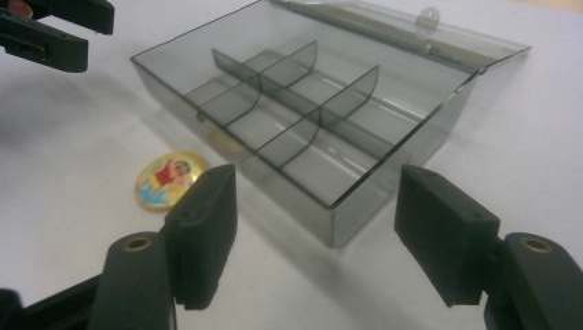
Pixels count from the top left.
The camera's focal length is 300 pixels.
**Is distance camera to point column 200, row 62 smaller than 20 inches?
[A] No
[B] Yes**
[B] Yes

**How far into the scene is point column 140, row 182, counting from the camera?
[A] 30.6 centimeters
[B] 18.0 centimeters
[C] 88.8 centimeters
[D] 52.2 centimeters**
[B] 18.0 centimeters

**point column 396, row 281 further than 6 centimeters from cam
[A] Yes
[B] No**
[A] Yes

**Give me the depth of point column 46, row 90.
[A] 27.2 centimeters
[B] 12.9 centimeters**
[A] 27.2 centimeters

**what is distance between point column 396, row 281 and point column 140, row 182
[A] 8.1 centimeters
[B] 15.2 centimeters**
[B] 15.2 centimeters

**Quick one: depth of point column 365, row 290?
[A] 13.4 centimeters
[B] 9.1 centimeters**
[A] 13.4 centimeters

